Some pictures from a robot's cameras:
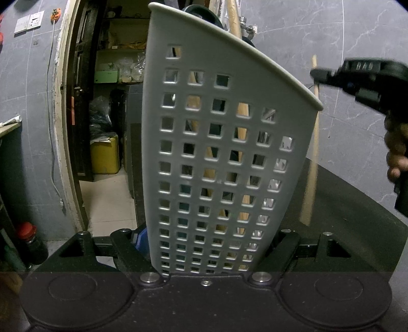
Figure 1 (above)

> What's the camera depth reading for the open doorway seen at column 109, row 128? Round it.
161 cm.
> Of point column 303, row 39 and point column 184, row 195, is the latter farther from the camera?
No.
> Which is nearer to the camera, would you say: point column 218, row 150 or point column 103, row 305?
Point column 103, row 305.
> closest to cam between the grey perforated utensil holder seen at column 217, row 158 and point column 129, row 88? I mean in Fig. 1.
The grey perforated utensil holder seen at column 217, row 158.
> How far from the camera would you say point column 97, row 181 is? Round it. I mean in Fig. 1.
158 cm.
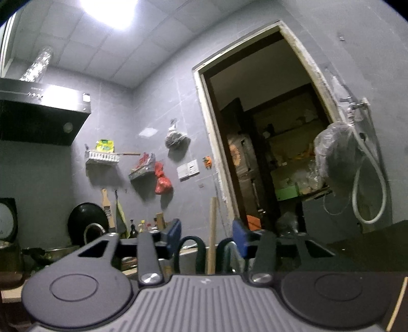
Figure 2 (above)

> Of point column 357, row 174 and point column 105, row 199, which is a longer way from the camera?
Point column 105, row 199.
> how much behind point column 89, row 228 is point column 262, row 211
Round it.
75 cm.
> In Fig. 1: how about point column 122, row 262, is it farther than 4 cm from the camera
Yes.
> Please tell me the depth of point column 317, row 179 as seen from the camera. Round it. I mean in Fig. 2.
189 cm.
